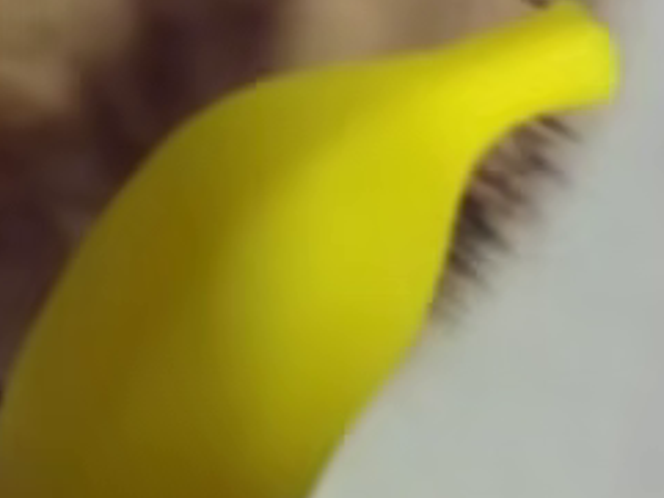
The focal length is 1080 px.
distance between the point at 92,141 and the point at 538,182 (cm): 12
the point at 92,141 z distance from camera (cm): 26
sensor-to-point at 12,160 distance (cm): 25
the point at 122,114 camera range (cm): 26
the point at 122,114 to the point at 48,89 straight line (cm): 2
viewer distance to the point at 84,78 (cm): 25
